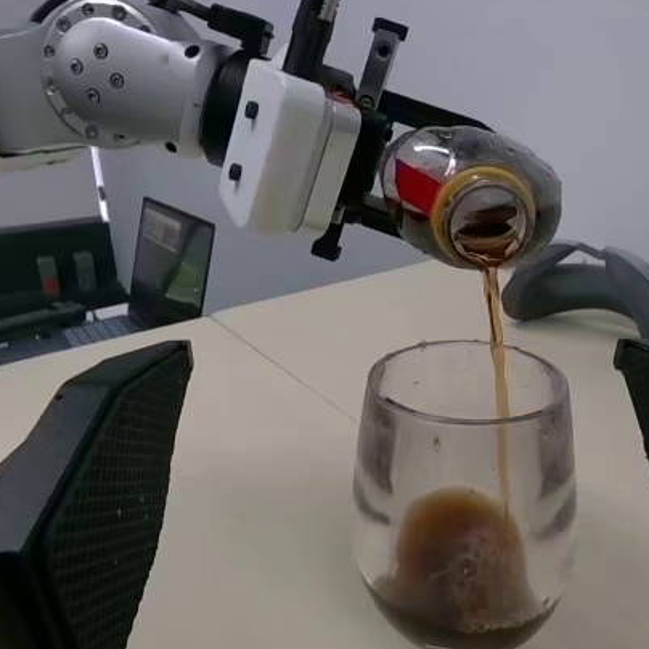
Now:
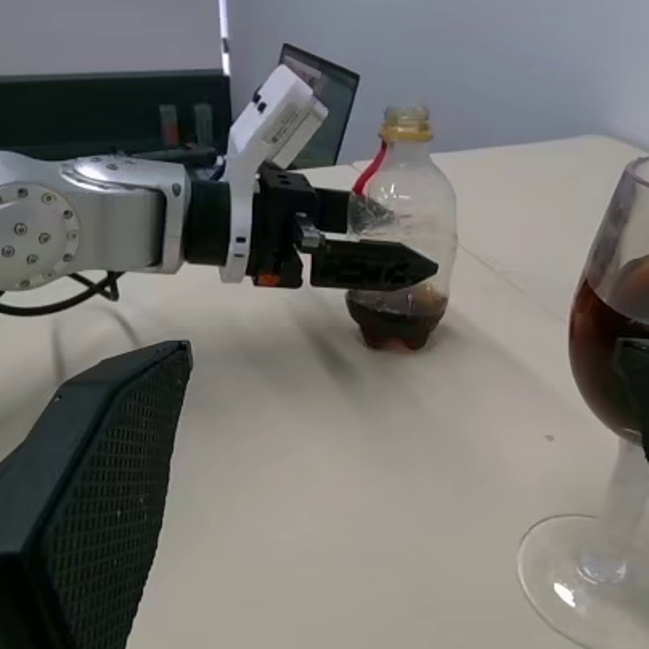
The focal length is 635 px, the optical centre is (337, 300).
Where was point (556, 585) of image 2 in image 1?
out of view
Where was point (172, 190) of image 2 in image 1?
moved
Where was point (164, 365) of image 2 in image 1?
on the gripper
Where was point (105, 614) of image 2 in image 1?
on the gripper
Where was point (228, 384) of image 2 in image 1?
hidden
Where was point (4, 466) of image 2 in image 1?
on the gripper
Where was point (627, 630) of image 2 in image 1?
out of view
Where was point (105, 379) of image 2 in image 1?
on the gripper
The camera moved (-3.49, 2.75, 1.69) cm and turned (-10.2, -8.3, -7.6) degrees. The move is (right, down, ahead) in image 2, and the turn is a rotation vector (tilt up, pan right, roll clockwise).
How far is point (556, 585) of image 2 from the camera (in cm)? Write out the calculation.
Match in image 1: out of view, so can't triangulate
Depth by eye: about 24.6 cm
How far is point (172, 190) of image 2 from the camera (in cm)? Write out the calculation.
Match in image 1: it moved, so can't triangulate
Depth by eye: about 31.4 cm
